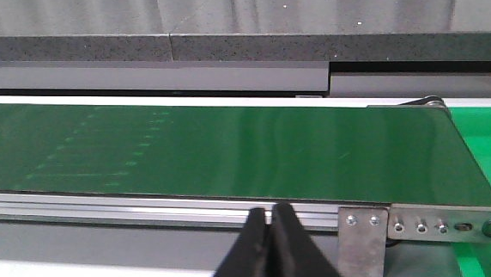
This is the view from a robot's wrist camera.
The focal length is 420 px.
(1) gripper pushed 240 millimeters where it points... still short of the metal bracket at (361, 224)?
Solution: no
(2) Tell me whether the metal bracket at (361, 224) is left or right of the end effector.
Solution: right
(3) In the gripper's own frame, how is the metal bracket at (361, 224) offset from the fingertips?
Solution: 62 millimeters right, 98 millimeters down, 153 millimeters forward
